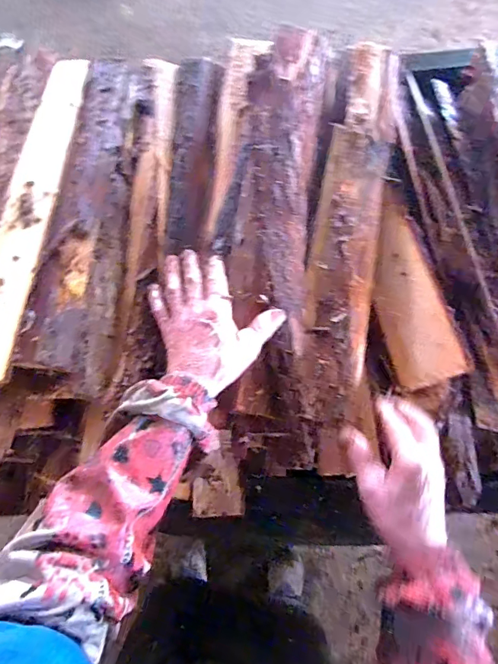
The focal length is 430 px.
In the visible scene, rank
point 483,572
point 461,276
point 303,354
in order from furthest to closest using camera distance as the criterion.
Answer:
1. point 483,572
2. point 461,276
3. point 303,354

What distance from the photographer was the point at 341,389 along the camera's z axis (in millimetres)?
473

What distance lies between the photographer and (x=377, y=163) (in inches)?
21.72

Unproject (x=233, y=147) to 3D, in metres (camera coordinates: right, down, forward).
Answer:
(-0.021, -0.226, 0.544)

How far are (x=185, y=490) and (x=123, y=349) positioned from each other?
0.643 feet

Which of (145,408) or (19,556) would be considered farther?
(145,408)

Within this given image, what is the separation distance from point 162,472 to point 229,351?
0.430ft

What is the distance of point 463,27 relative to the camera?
1927 mm

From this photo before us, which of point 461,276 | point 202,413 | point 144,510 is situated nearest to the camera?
point 144,510

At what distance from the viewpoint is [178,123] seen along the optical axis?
1.829 feet

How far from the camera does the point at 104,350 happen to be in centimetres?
47.7

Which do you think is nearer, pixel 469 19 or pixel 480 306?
pixel 480 306

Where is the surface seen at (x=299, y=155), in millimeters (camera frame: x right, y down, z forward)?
(57, -207, 528)

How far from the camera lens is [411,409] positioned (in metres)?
0.462

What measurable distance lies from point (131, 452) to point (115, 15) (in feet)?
7.868

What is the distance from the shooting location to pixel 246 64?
0.560 metres

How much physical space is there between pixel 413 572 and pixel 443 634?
4.5 centimetres

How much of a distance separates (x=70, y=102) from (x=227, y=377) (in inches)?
18.12

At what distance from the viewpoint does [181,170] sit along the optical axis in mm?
540

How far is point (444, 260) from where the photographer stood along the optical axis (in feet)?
1.881

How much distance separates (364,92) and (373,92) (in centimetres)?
1.1

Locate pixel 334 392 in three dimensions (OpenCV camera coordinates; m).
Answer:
(0.089, 0.065, 0.472)

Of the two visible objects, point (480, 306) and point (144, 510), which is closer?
point (144, 510)
